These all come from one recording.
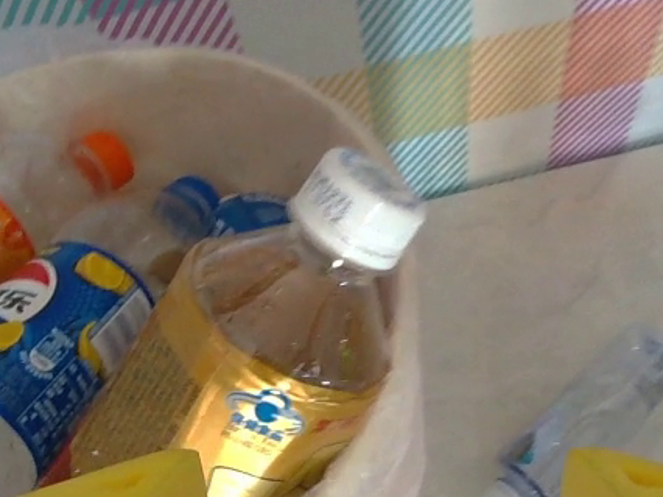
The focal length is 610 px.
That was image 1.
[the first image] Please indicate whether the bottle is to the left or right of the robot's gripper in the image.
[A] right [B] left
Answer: A
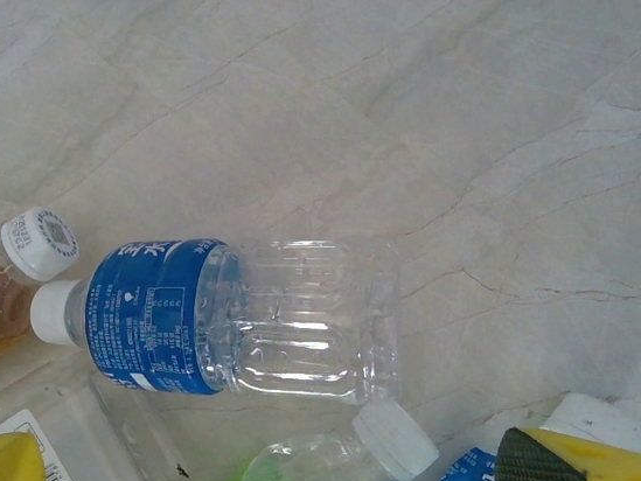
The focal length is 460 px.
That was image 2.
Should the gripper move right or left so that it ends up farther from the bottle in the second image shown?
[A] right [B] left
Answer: A
